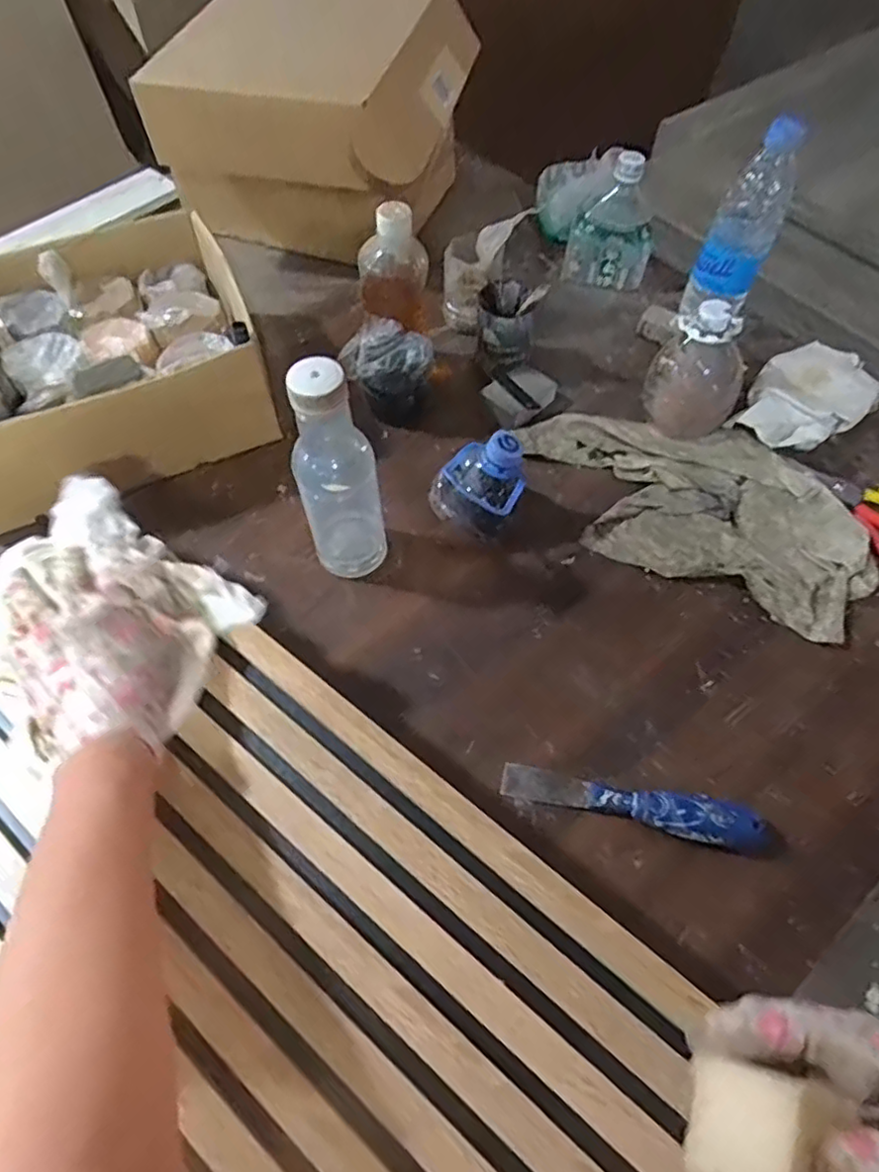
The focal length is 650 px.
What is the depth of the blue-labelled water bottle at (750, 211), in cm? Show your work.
Edge pixels: (780, 116), (692, 321)
Actual span across the view ≈ 24.0 cm
Span in the image = √((780 − 692)² + (321 − 116)²) = 223 px
Depth = focal length × actual span ÷ span in the image = 650 × 24.0 ÷ 223 = 70.0 cm
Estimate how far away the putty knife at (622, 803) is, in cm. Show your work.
Edge pixels: (502, 774), (775, 836)
Actual span across the view ≈ 20.6 cm
Span in the image = √((775 − 502)² + (836 − 774)²) = 280 px
Depth = focal length × actual span ÷ span in the image = 650 × 20.6 ÷ 280 = 47.8 cm
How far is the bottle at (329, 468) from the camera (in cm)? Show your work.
Edge pixels: (301, 359), (367, 576)
Actual span across the view ≈ 18.4 cm
Span in the image = √((367 − 301)² + (576 − 359)²) = 227 px
Depth = focal length × actual span ÷ span in the image = 650 × 18.4 ÷ 227 = 52.7 cm
